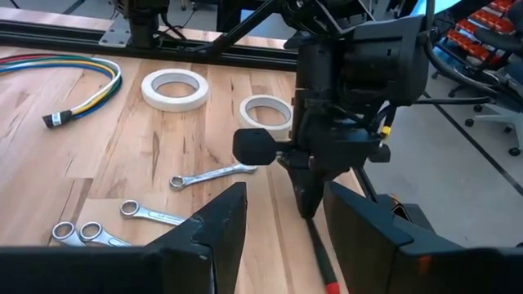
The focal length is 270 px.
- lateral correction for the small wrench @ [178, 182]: Left.
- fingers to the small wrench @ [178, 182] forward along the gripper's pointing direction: 8.3 in.
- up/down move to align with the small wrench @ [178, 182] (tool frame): 4.0 in down.
